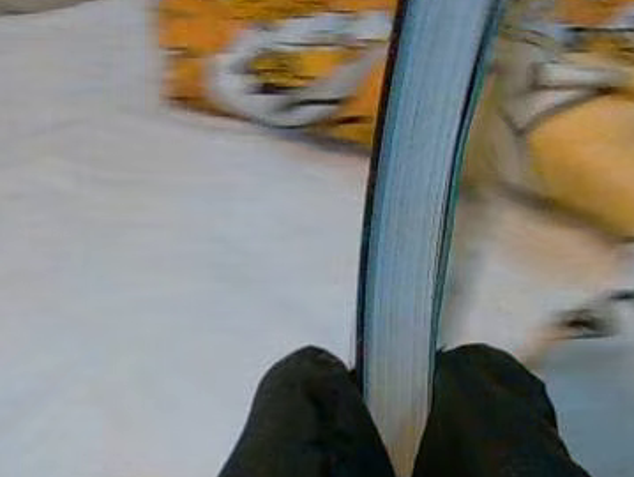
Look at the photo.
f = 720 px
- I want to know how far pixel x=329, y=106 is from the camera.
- 59.7 cm
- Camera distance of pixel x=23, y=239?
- 55.1 cm
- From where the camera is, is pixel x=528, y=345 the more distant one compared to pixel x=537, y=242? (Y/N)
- N
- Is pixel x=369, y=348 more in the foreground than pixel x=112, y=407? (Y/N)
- Y
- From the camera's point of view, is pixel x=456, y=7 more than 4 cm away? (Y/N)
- Y
